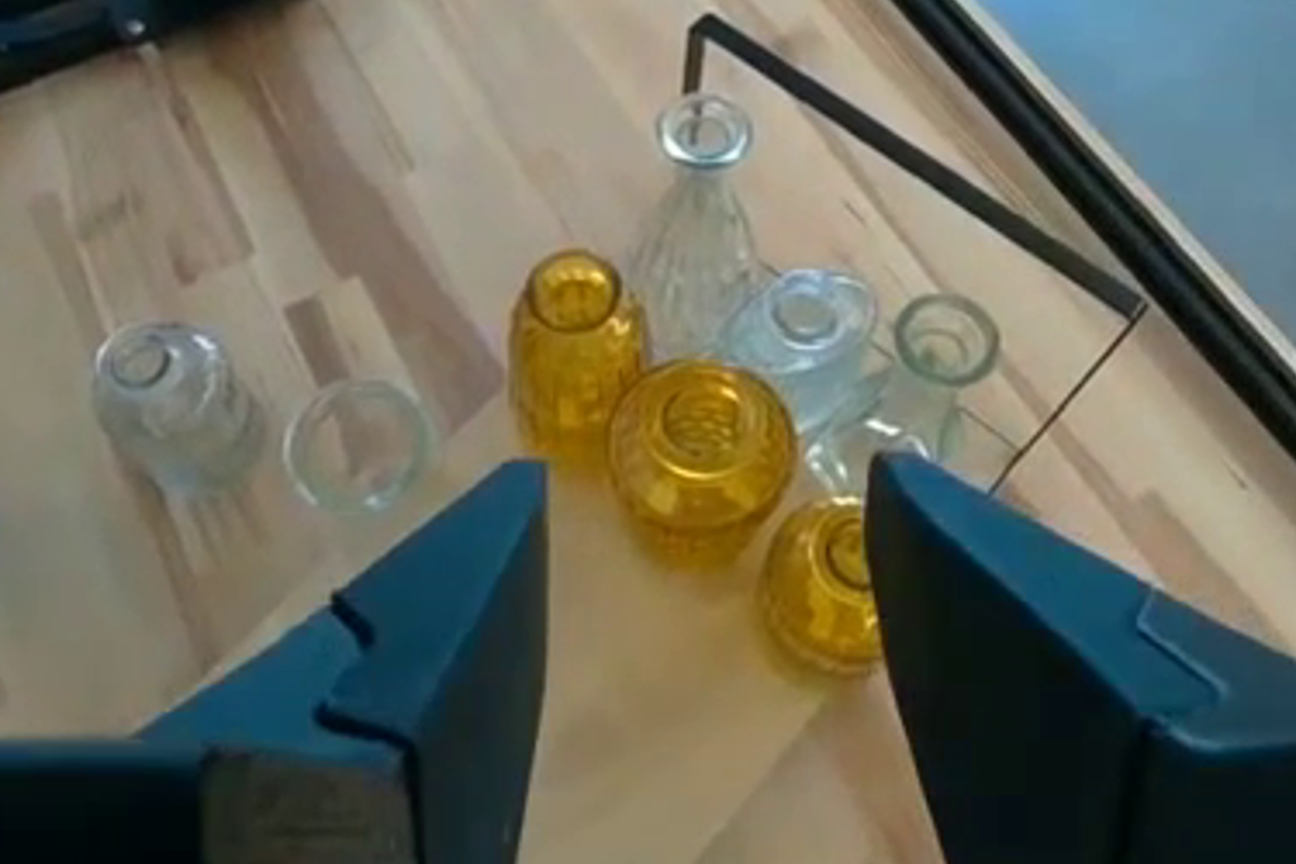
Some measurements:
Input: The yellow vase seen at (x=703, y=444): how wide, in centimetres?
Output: roughly 6.9 centimetres
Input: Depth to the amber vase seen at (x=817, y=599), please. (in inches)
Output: roughly 15.4 inches
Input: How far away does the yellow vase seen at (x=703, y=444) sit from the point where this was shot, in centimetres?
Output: roughly 41.1 centimetres
